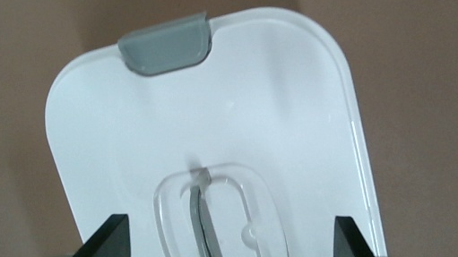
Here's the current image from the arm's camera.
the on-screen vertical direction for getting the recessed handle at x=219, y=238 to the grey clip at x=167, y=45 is up
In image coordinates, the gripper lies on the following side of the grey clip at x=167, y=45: right.
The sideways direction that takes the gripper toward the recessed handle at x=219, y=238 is left.
